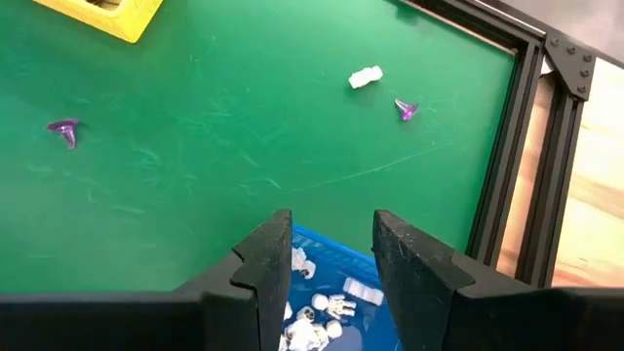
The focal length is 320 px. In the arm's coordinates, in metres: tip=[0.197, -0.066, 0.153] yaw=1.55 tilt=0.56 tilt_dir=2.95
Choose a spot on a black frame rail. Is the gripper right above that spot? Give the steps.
Black frame rail: pixel (516, 167)
Going straight down, the gripper lands at: (310, 232)
Error right in the image ≈ 0.200 m
Error up in the image ≈ 0.061 m
Image right, in the arm's axes = (cos(yaw), sin(yaw)) = (cos(1.55), sin(1.55)) = (0.021, 1.000)
Image up, in the arm's axes = (-sin(yaw), cos(yaw)) = (-1.000, 0.021)
Move = error right * image right + error up * image up = 0.200 * (0.021, 1.000) + 0.061 * (-1.000, 0.021) = (-0.057, 0.201) m
Target = tip + move = (0.197, -0.066) + (-0.057, 0.201) = (0.140, 0.135) m
Length of the move = sqrt((-0.057)^2 + 0.201^2) = 0.209 m
Lined up (within 0.02 m)? 0.209 >= 0.02, so no
